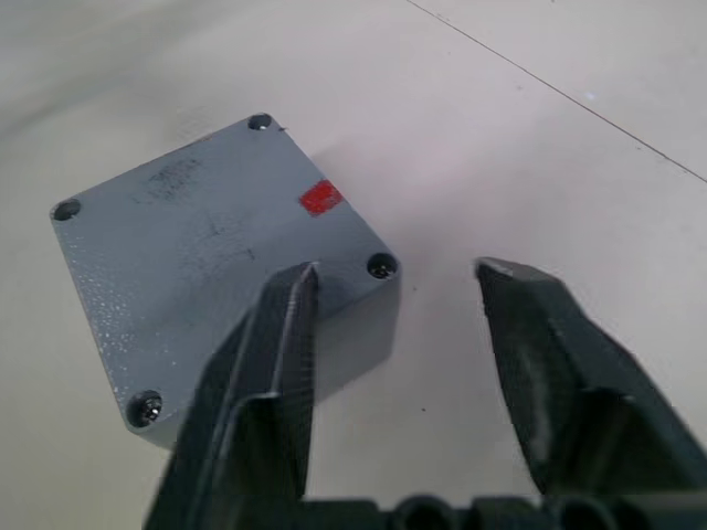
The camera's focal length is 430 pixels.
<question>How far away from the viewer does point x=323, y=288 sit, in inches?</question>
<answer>4.0 in</answer>
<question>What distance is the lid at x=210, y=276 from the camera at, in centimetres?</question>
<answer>10.8 cm</answer>
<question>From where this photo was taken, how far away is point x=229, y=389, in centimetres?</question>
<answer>6.0 cm</answer>
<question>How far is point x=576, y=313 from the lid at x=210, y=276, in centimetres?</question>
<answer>8.1 cm</answer>
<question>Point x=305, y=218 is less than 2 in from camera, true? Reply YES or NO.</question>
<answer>NO</answer>
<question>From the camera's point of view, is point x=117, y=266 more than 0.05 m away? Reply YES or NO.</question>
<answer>YES</answer>
